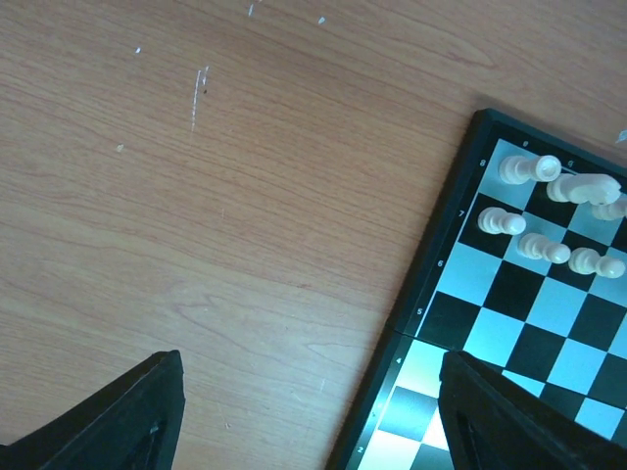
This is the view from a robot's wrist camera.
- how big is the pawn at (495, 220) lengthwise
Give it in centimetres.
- 2.7 cm.
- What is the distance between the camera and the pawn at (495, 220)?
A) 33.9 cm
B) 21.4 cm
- B
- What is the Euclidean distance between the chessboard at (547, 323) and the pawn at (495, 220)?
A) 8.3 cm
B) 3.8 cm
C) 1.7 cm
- A
